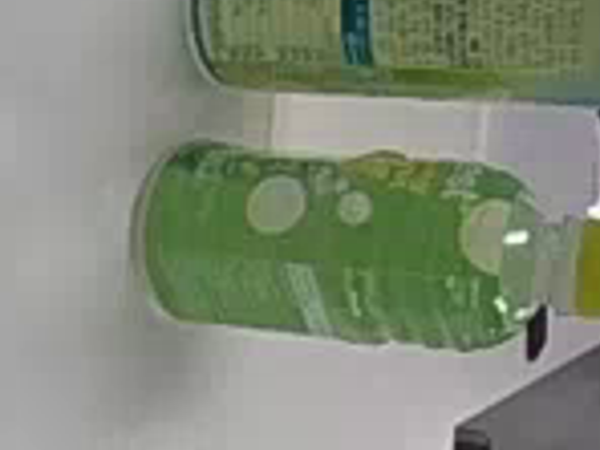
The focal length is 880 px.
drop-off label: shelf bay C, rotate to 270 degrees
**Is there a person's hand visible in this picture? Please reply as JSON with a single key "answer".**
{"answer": "no"}

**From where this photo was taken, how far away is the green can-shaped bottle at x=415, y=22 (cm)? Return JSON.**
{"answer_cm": 25.2}

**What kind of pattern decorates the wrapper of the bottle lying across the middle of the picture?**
It has pale round spots of different sizes on a green background, along with some light lettering.

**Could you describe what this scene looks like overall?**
The view is blurry and turned sideways, with a green drink bottle in the middle against a pale surface. Part of another greenish container covered in small print shows along the top edge. A dark grey object pokes into the lower right corner.

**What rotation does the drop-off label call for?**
270 degrees

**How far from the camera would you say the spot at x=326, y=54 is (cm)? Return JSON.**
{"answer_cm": 27.2}

